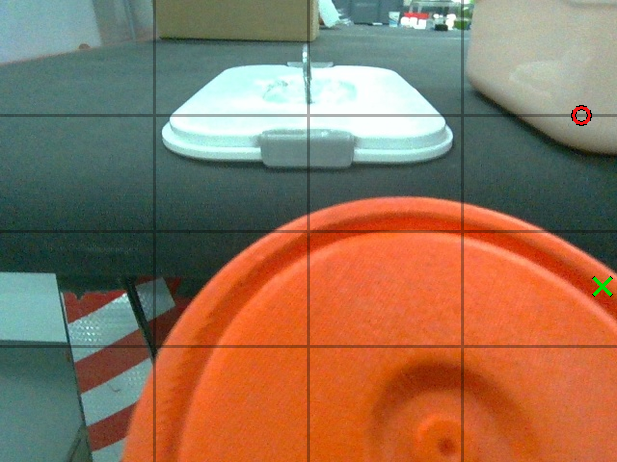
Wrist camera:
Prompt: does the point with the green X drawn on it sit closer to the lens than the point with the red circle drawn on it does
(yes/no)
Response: yes

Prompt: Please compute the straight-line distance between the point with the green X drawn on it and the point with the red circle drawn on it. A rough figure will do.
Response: They're about 0.28m apart.

